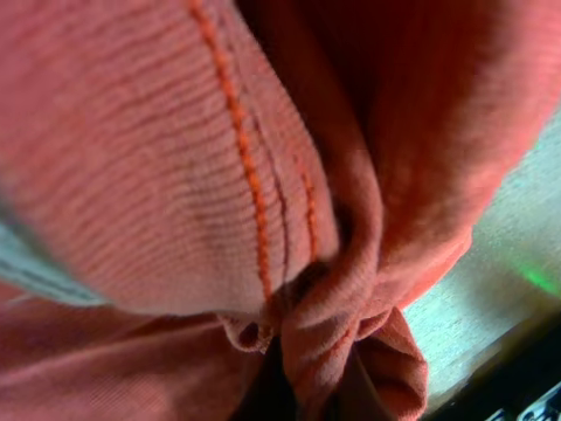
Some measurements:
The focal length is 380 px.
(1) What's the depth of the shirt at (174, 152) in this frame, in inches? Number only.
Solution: 2.4
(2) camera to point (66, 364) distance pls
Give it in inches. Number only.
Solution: 4.8
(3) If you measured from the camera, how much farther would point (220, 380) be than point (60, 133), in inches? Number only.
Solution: 3.6
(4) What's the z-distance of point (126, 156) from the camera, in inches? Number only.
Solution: 2.4
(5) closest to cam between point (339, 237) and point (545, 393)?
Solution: point (339, 237)
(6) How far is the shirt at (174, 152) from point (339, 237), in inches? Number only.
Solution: 1.5
